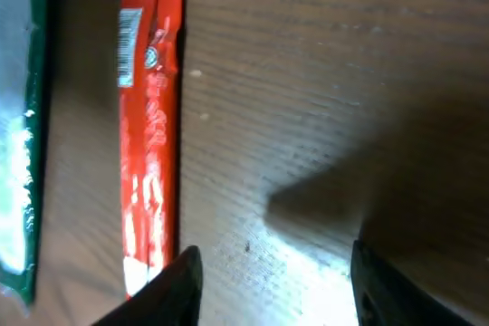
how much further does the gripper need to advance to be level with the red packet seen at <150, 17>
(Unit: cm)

Approx. 6.1 centimetres.

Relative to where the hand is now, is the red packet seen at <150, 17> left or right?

Left.

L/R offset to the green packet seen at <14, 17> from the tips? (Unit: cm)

13.4 centimetres left.

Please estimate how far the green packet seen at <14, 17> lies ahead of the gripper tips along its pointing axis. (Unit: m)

Approx. 0.097 metres.

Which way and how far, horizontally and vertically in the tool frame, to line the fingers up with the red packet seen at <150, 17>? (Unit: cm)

4.9 centimetres left and 7.5 centimetres up.

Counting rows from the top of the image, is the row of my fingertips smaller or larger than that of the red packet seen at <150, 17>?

Larger.

